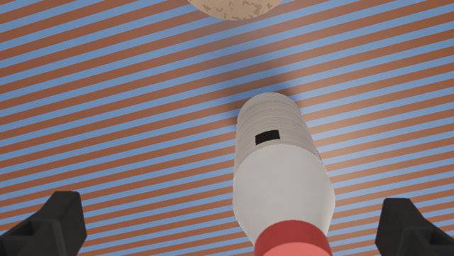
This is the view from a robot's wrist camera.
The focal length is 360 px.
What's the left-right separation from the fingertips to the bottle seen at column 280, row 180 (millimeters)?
right by 21 mm
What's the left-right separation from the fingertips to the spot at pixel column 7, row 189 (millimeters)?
left by 189 mm
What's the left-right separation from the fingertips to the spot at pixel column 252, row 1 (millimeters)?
right by 13 mm
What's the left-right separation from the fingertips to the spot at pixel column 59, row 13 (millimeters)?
left by 119 mm
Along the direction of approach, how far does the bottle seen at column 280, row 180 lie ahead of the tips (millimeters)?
about 36 mm
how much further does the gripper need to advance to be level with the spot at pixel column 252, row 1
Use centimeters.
about 14.9 cm
